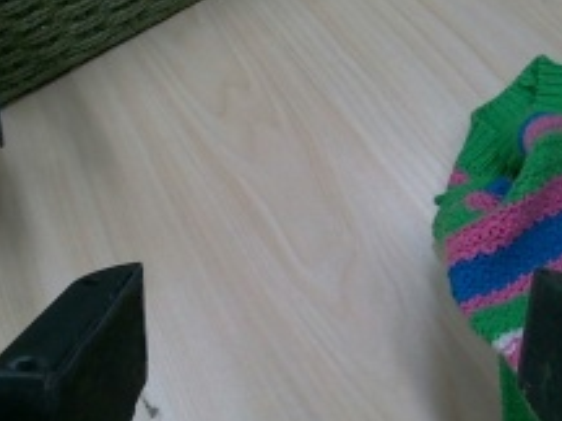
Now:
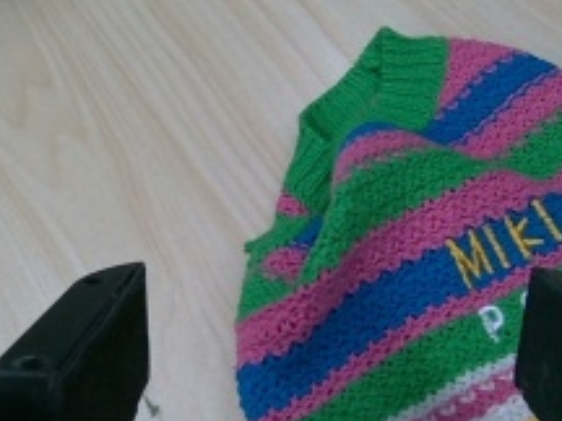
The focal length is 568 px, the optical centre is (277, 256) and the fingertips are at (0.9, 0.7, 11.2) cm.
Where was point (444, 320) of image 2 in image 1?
out of view
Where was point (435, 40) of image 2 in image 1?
out of view
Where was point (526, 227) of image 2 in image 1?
out of view
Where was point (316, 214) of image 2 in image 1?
[496, 176]
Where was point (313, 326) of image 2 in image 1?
[513, 237]
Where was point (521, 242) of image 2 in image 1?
out of view
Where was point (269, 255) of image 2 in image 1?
[467, 196]
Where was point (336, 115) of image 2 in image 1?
[498, 118]
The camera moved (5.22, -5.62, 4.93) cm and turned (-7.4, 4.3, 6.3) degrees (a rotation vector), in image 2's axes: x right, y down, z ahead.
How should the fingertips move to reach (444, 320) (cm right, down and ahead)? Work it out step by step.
Match in image 1: out of view, so can't triangulate
Depth by eye ≈ 16.3 cm
Right of the camera = (x - centre x) × depth / focal length = (444 - 277) × 16.3 / 568 = 4.8 cm
Down from the camera = (y - centre y) × depth / focal length = (320 - 256) × 16.3 / 568 = 1.8 cm
Offset = (right, down, depth) - fingertips = (4.8, 1.8, 16.3) - (0.9, 0.7, 11.2) = (3.9, 1.1, 5.1) cm
Between the fingers? no
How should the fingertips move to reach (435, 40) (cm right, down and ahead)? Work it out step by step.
Match in image 1: out of view, so can't triangulate
Depth by eye ≈ 20.9 cm
Right of the camera = (x - centre x) × depth / focal length = (435 - 277) × 20.9 / 568 = 5.8 cm
Down from the camera = (y - centre y) × depth / focal length = (40 - 256) × 20.9 / 568 = -7.9 cm
Offset = (right, down, depth) - fingertips = (5.8, -7.9, 20.9) - (0.9, 0.7, 11.2) = (4.9, -8.6, 9.7) cm
Between the fingers? no
